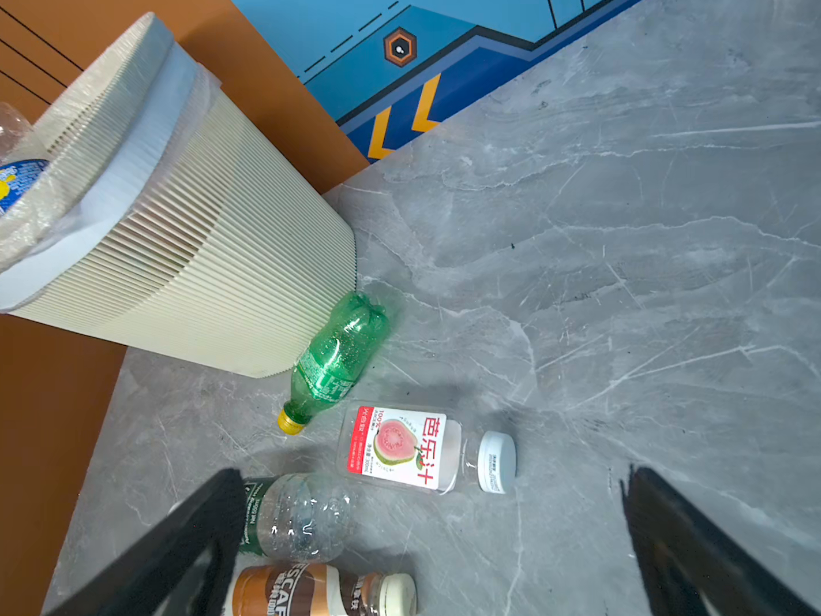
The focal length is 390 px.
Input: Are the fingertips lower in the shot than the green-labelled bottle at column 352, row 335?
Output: Yes.
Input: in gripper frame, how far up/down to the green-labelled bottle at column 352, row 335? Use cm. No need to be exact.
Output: Down 15 centimeters.
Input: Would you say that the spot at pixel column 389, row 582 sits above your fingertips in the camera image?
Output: No.
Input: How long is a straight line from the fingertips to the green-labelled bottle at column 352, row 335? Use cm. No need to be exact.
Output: 31 centimeters.
